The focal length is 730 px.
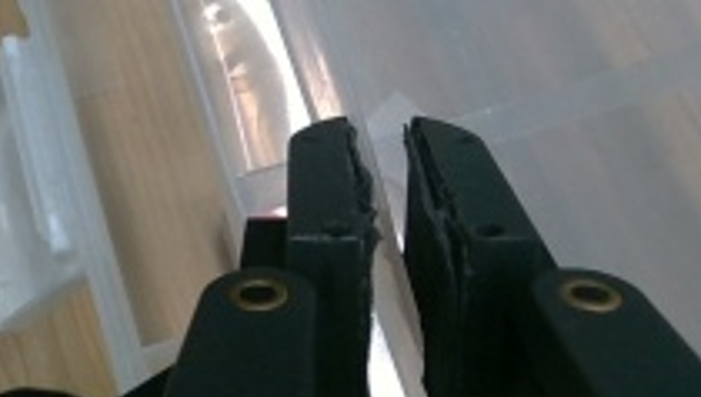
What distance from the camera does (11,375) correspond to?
249mm

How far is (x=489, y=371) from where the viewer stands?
0.081 m

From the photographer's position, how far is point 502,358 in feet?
0.264

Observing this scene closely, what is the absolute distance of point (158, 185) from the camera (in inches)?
11.04

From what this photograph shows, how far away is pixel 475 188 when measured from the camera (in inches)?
3.49

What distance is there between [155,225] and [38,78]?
0.099 metres

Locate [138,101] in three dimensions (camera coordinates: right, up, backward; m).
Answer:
(-0.087, 0.040, -0.290)

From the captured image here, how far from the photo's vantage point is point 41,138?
0.592 ft

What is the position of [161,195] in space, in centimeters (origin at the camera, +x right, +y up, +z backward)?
(-7.3, 0.2, -27.9)

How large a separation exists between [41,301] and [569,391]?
0.163 metres

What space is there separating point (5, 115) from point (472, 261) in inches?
6.94

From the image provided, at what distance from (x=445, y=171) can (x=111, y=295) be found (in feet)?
0.384

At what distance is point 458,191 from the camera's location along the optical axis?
0.288 feet

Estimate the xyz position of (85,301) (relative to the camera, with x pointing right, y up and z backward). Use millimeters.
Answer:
(-95, -37, -260)

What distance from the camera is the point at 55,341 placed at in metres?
0.255

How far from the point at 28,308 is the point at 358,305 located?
0.478 ft

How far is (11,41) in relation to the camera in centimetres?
18.7
